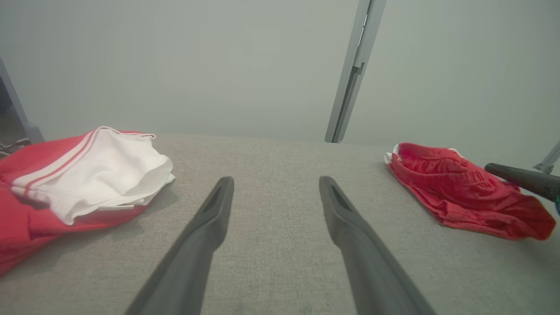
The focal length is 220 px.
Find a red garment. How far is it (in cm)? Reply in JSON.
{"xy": [460, 187], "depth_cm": 25.0}
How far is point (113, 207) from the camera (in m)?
0.186
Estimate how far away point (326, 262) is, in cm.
19.4
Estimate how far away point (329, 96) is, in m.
0.665
